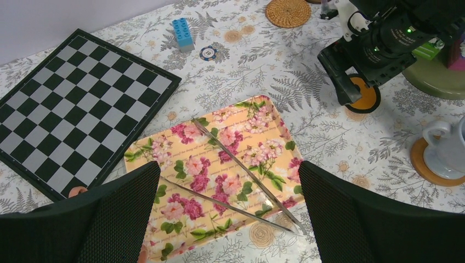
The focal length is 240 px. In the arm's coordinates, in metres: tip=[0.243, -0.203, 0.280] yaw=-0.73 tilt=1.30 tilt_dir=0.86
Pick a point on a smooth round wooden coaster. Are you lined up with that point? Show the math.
Smooth round wooden coaster: at (420, 144)
Going straight down, the gripper lands at: (240, 209)
Offset right in the image ≈ 0.318 m
Offset up in the image ≈ 0.111 m
Image right, in the arm's axes = (cos(yaw), sin(yaw)) = (cos(-0.73), sin(-0.73)) = (0.745, -0.667)
Image up, in the arm's axes = (-sin(yaw), cos(yaw)) = (0.667, 0.745)
Move = offset right · image right + offset up · image up = 0.318 · (0.745, -0.667) + 0.111 · (0.667, 0.745) = (0.311, -0.129) m
New position = tip + move = (0.243, -0.203) + (0.311, -0.129) = (0.554, -0.332) m
Length of the move = √(0.311² + (-0.129)²) = 0.337 m
Lined up (within 0.02 m)? 0.337 ≥ 0.02, so no
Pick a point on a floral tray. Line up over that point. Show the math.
Floral tray: at (189, 221)
Going straight down, the gripper lands at: (240, 209)
Offset right in the image ≈ -0.085 m
Offset up in the image ≈ -0.016 m
Image right, in the arm's axes = (cos(yaw), sin(yaw)) = (cos(-0.73), sin(-0.73)) = (0.745, -0.667)
Image up, in the arm's axes = (-sin(yaw), cos(yaw)) = (0.667, 0.745)
Move = offset right · image right + offset up · image up = -0.085 · (0.745, -0.667) + (-0.016) · (0.667, 0.745) = (-0.074, 0.045) m
New position = tip + move = (0.243, -0.203) + (-0.074, 0.045) = (0.169, -0.158) m
Length of the move = √((-0.074)² + 0.045²) = 0.087 m
Lined up to begin with (within 0.02 m)? 0.087 ≥ 0.02, so no
